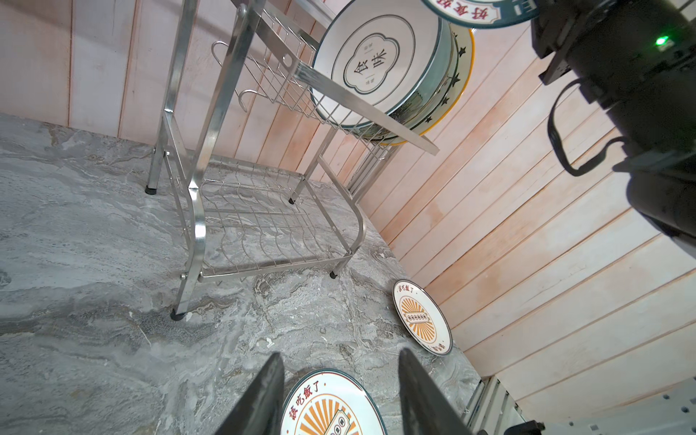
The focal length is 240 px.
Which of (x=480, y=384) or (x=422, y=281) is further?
(x=422, y=281)

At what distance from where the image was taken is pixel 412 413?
0.249ft

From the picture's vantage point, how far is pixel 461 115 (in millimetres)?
739

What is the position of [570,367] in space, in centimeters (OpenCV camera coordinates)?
(53.6, 31.9, 57.2)

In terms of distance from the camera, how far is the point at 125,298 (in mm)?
301

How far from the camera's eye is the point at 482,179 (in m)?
0.698

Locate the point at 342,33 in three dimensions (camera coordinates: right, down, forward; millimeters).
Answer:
(0, -273, 376)

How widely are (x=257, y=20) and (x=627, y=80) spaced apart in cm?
28.4

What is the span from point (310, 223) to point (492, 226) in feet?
1.658

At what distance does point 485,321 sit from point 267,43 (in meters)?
0.777

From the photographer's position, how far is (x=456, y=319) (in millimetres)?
727

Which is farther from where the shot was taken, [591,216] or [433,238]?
[433,238]

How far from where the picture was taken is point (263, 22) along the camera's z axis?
0.193 m

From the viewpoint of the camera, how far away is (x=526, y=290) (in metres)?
0.627

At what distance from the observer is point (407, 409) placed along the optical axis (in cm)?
8.1

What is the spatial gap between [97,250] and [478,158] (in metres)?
0.838

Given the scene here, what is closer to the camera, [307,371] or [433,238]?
[307,371]
